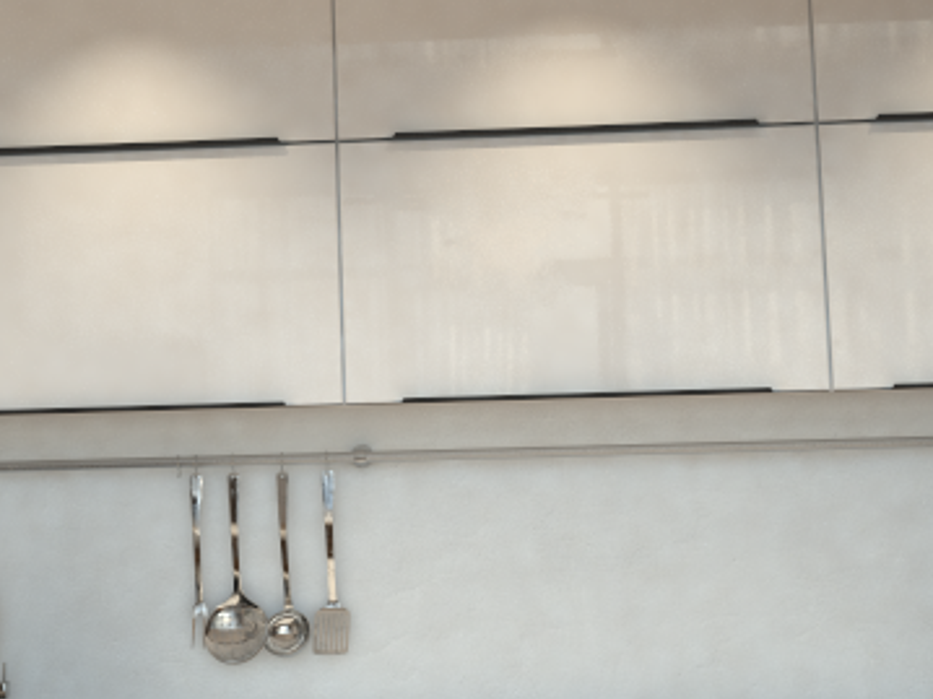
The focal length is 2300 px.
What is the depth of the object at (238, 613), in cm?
437.0
